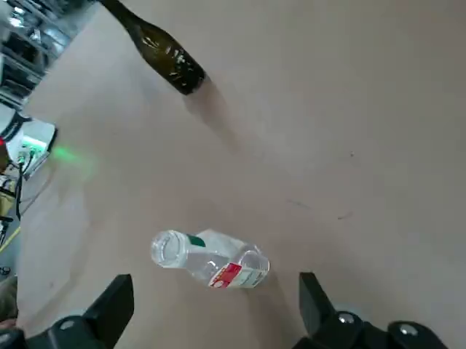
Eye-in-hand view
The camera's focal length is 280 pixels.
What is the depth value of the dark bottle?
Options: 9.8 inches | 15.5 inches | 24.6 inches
24.6 inches
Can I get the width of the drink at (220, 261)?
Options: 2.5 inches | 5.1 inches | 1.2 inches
2.5 inches
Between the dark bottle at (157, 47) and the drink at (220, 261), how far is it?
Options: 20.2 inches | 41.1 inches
20.2 inches
